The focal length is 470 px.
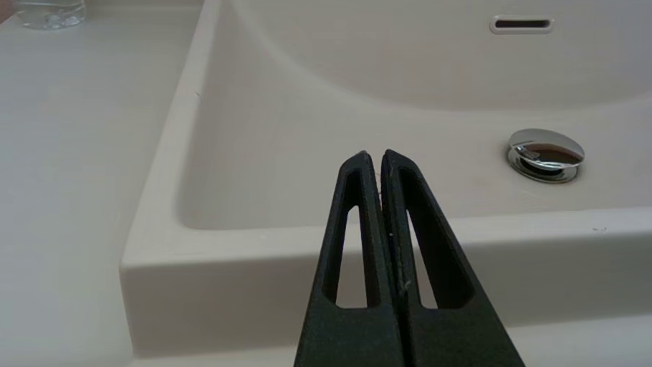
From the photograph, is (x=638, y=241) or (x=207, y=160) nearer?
(x=638, y=241)

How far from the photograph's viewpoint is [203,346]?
0.192m

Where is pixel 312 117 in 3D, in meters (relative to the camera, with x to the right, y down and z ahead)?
(-0.011, -0.059, 0.418)

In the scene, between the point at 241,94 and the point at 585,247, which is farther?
the point at 241,94

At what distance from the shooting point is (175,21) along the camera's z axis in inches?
19.31

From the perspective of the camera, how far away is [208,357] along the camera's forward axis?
19.4 cm

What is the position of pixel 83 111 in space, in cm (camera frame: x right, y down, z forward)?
(-18.0, -5.4, 34.8)

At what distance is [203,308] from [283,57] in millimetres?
311

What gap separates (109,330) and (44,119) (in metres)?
0.206

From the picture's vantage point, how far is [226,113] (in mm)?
293

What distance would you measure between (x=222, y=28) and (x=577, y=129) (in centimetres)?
35.4

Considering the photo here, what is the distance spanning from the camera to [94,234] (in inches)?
9.89

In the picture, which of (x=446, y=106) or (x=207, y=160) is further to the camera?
(x=446, y=106)

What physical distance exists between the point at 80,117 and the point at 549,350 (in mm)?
336

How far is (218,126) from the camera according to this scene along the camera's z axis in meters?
0.265

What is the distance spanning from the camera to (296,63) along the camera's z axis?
0.446m

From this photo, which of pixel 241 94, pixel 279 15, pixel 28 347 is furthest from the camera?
pixel 279 15

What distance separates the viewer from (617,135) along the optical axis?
1.466ft

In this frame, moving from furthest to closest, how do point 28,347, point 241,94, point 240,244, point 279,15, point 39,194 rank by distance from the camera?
point 279,15
point 241,94
point 39,194
point 28,347
point 240,244

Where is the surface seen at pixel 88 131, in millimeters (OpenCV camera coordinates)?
(-166, -36, 328)

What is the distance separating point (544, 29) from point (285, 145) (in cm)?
29.6

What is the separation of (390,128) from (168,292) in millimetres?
312

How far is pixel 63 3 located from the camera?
461 millimetres
